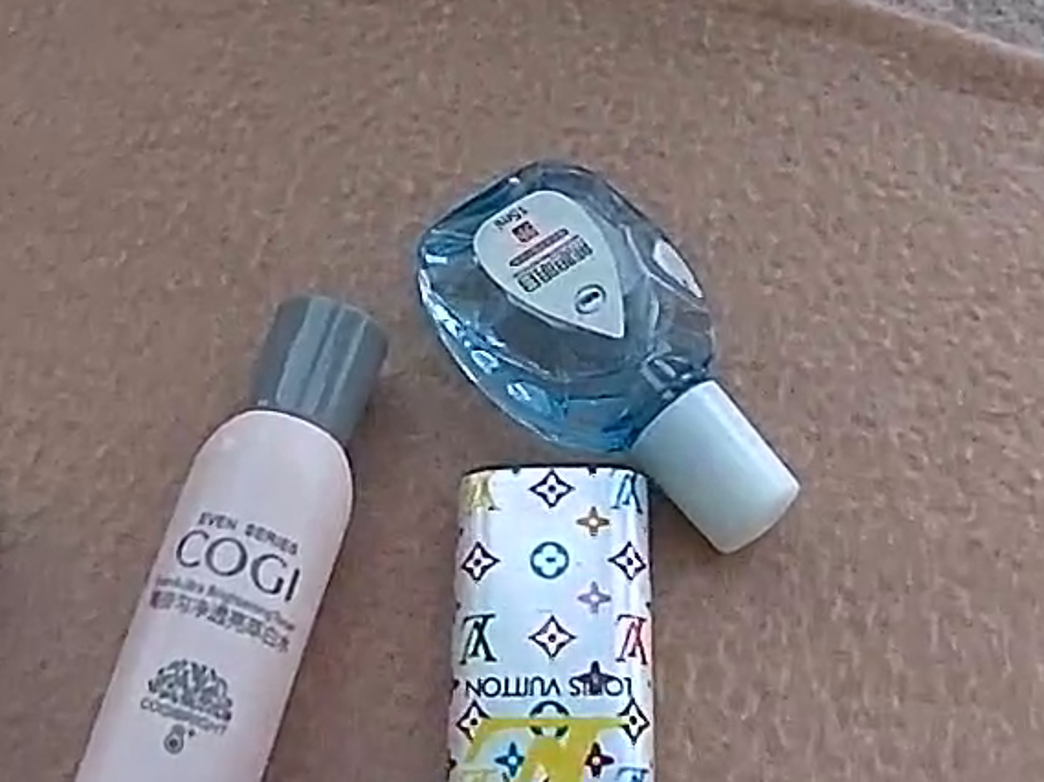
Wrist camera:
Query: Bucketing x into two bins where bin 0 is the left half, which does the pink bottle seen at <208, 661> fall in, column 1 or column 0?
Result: Column 0
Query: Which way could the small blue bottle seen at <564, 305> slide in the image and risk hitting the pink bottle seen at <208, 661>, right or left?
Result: Left
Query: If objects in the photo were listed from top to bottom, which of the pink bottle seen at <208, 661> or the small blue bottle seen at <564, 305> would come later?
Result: The pink bottle
